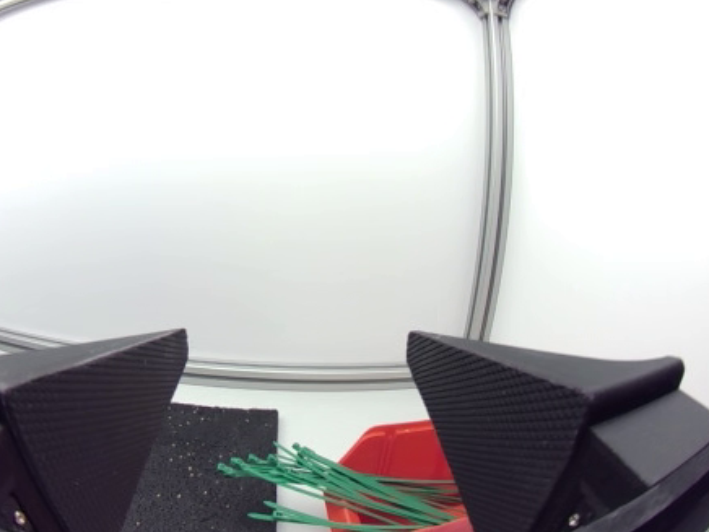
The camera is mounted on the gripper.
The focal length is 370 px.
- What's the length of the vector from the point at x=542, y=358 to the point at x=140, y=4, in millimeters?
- Approx. 750 millimeters
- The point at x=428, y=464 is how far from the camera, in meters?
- Approx. 0.374 meters
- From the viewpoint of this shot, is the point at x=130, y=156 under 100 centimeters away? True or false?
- True
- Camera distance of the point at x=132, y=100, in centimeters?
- Approx. 50.4 centimeters
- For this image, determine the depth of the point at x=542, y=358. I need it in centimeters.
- Approx. 7.3 centimeters
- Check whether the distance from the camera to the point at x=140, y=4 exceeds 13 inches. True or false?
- True
